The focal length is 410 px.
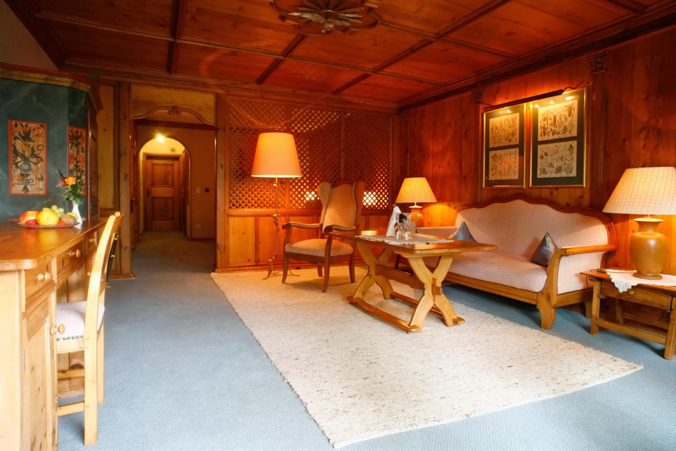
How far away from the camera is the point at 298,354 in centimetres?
230

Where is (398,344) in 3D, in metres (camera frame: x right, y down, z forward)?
(0.36, 0.72, 2.47)

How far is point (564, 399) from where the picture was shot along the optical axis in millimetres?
1793

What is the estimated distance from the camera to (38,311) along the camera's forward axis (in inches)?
42.9

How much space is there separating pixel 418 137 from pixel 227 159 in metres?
2.47

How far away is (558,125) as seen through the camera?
357cm

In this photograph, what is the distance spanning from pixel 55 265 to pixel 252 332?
1.55 metres

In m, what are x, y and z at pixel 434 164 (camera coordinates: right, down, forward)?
(1.21, -0.76, 5.08)

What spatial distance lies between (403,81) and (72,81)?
3326 mm

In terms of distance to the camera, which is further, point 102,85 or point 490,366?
point 102,85

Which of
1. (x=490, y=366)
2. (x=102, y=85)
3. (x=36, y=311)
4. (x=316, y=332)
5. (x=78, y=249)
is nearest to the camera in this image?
(x=36, y=311)

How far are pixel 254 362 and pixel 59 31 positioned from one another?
3.17 metres

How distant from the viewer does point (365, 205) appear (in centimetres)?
563

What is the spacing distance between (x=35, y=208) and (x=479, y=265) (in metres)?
3.10

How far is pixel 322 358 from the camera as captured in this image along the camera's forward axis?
2.23 m

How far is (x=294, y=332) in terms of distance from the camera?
266 centimetres

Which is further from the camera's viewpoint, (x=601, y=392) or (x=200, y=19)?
(x=200, y=19)

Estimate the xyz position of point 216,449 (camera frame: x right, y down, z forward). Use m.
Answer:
(-0.42, 0.78, 1.42)

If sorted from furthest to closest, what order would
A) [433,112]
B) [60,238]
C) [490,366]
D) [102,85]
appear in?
1. [433,112]
2. [102,85]
3. [490,366]
4. [60,238]

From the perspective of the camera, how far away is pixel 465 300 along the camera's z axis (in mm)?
3635

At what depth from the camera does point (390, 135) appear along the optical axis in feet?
18.9

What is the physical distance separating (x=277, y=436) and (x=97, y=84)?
2872 mm

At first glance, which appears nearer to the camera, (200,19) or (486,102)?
(200,19)
